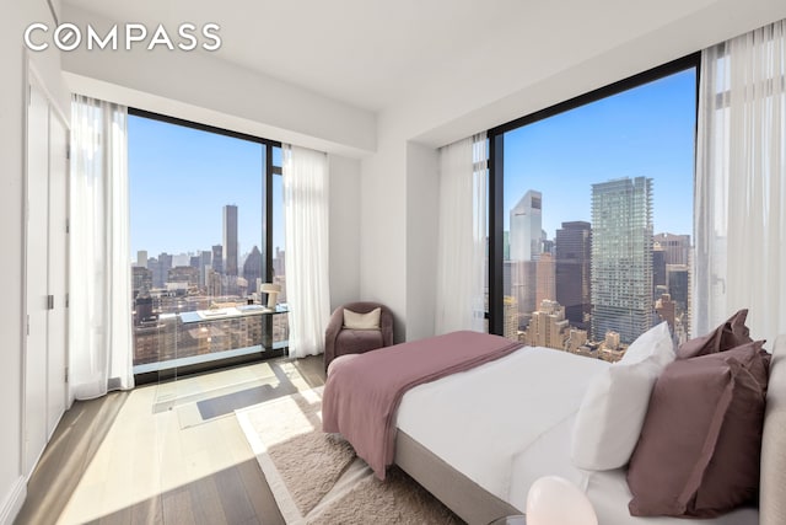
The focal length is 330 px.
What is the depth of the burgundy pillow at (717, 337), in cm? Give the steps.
Endpoints: (676, 353), (748, 327)
True size ≈ 33.6 cm
Apparent size = √((748 - 676)² + (353 - 327)²) = 77 px
Depth = focal length · true size / apparent size = 330 · 33.6 / 77 = 144.0 cm
